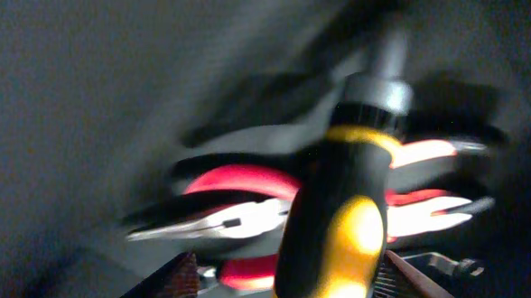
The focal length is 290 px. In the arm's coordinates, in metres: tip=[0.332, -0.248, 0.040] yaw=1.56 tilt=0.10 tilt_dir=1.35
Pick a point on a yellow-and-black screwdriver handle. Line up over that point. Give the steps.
Yellow-and-black screwdriver handle: pixel (332, 247)
Spot straight below the gripper: (278, 206)
Offset right in the picture ≈ 0.013 m
Offset up in the picture ≈ 0.016 m (as if seen from straight overhead; perspective puts the point's pixel below the landing spot)
Picture right, in the arm's axes = (cos(yaw), sin(yaw)) = (cos(1.56), sin(1.56)) = (0.011, 1.000)
Picture up, in the arm's axes = (-sin(yaw), cos(yaw)) = (-1.000, 0.011)
Move = offset right × picture right + offset up × picture up = 0.013 × (0.011, 1.000) + 0.016 × (-1.000, 0.011) = (-0.016, 0.013) m
New position = tip + move = (0.332, -0.248) + (-0.016, 0.013) = (0.316, -0.235) m
Length of the move = √((-0.016)² + 0.013²) = 0.021 m
Lined up before the move (within 0.02 m)? 0.021 ≥ 0.02, so no
